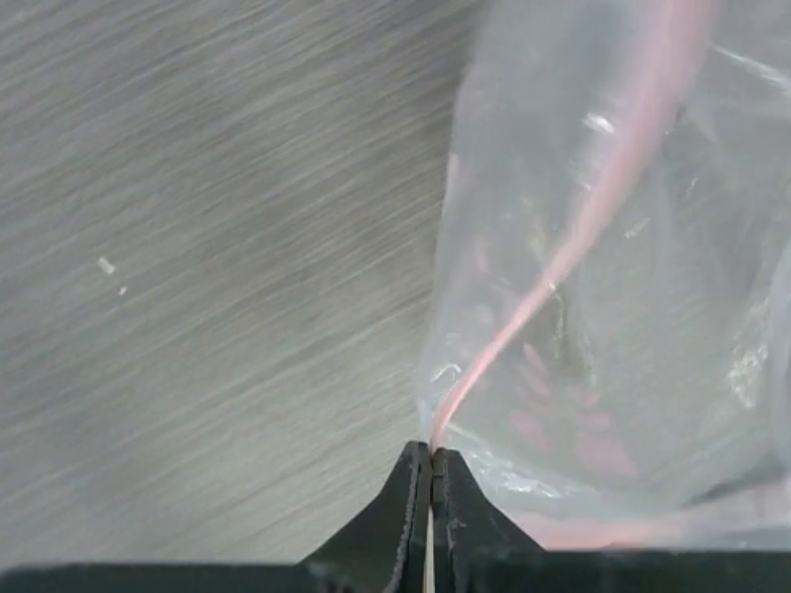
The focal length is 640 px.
Query: Could you estimate how far the bag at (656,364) is from the fingertips of the gripper? (in inches) Number only.
Result: 13.9
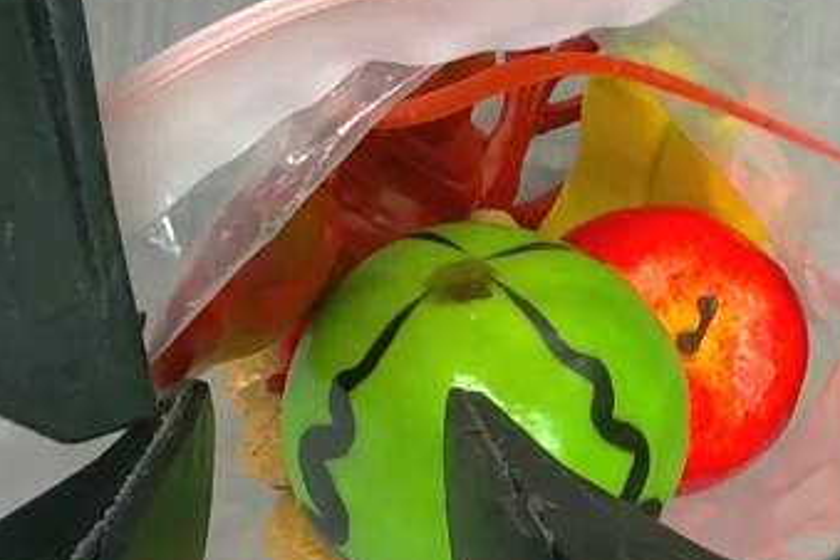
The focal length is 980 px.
Query: Could you estimate how far the green fruit is from the fingertips of the gripper? (in inches) Number only.
Result: 1.4
